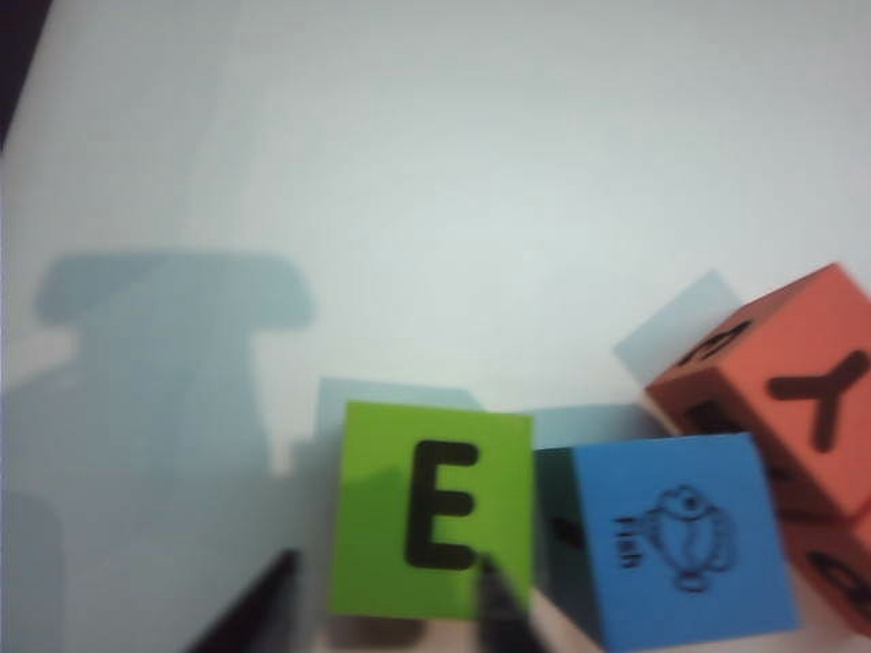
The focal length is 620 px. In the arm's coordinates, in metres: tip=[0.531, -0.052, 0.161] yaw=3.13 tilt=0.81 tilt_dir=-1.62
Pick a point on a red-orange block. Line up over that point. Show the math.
Red-orange block: at (781, 373)
Spot straight below the gripper: (396, 555)
Gap right in the picture ≈ 0.102 m
Gap up in the picture ≈ 0.049 m
Picture right, in the arm's axes = (cos(yaw), sin(yaw)) = (cos(3.13), sin(3.13)) = (-1.000, 0.012)
Picture up, in the arm's axes = (-sin(yaw), cos(yaw)) = (-0.012, -1.000)
Move = gap right × picture right + gap up × picture up = 0.102 × (-1.000, 0.012) + 0.049 × (-0.012, -1.000) = (-0.103, -0.048) m
Goal = tip + move = (0.531, -0.052) + (-0.103, -0.048) = (0.428, -0.100) m
Length of the move = √((-0.103)² + (-0.048)²) = 0.114 m
Lined up already (within 0.02 m)? 0.114 ≥ 0.02, so no
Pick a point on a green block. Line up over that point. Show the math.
Green block: at (464, 461)
Spot straight below the gripper: (396, 555)
Gap right in the picture ≈ 0.017 m
Gap up in the picture ≈ 0.022 m
Picture right, in the arm's axes = (cos(yaw), sin(yaw)) = (cos(3.13), sin(3.13)) = (-1.000, 0.012)
Picture up, in the arm's axes = (-sin(yaw), cos(yaw)) = (-0.012, -1.000)
Move = gap right × picture right + gap up × picture up = 0.017 × (-1.000, 0.012) + 0.022 × (-0.012, -1.000) = (-0.017, -0.022) m
Goal = tip + move = (0.531, -0.052) + (-0.017, -0.022) = (0.514, -0.074) m
Length of the move = √((-0.017)² + (-0.022)²) = 0.028 m
Lined up already (within 0.02 m)? 0.028 ≥ 0.02, so no
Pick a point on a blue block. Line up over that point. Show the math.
Blue block: at (682, 561)
Spot straight below the gripper: (396, 555)
Gap right in the picture ≈ 0.072 m
Gap up in the picture ≈ 0.000 m
Picture right, in the arm's axes = (cos(yaw), sin(yaw)) = (cos(3.13), sin(3.13)) = (-1.000, 0.012)
Picture up, in the arm's axes = (-sin(yaw), cos(yaw)) = (-0.012, -1.000)
Move = gap right × picture right + gap up × picture up = 0.072 × (-1.000, 0.012) + 0.000 × (-0.012, -1.000) = (-0.072, 0.001) m
Goal = tip + move = (0.531, -0.052) + (-0.072, 0.001) = (0.459, -0.051) m
Length of the move = √((-0.072)² + 0.001²) = 0.072 m
Lined up already (within 0.02 m)? 0.072 ≥ 0.02, so no
